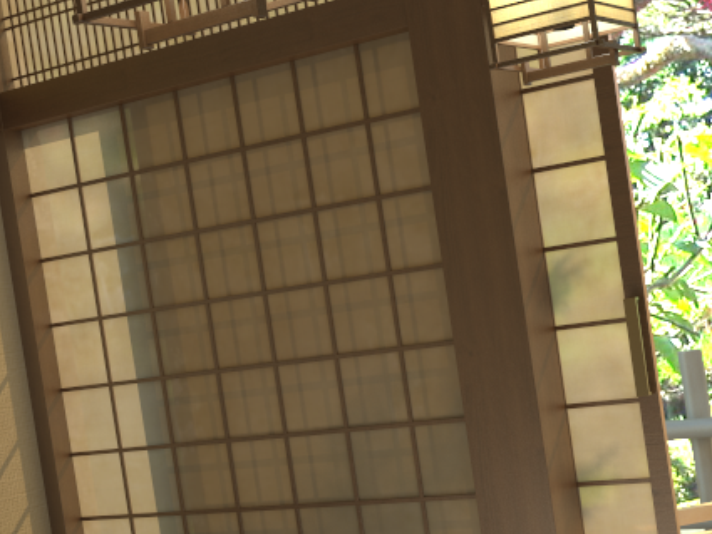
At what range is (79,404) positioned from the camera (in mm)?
5633

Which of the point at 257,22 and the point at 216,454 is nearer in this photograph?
the point at 257,22

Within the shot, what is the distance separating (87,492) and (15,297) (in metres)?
0.79

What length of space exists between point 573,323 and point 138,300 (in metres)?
1.69

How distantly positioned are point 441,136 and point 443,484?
1126mm

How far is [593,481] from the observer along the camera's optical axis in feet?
15.2

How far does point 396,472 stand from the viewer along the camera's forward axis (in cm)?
490

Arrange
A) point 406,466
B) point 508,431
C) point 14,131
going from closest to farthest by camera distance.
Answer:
1. point 508,431
2. point 406,466
3. point 14,131

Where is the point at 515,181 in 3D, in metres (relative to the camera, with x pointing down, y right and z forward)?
(-0.26, 0.49, 4.57)

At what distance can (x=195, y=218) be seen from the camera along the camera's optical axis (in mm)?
5272

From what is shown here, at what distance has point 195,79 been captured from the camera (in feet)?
16.8

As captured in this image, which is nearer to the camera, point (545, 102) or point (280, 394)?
point (545, 102)

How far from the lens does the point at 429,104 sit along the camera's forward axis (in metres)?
4.64

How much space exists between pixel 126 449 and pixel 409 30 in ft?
6.36

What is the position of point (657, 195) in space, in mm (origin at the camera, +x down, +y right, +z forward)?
(-498, 2099, 10364)

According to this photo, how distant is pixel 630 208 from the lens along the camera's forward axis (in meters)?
4.51

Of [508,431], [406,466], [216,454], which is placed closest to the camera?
[508,431]

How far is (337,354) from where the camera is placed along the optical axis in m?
4.99

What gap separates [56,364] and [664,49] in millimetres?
6000

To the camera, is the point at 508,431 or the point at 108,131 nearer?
the point at 508,431

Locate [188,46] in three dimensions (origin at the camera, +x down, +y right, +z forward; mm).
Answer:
(-752, -572, 5133)

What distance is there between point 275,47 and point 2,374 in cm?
165

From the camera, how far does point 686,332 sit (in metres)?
10.3
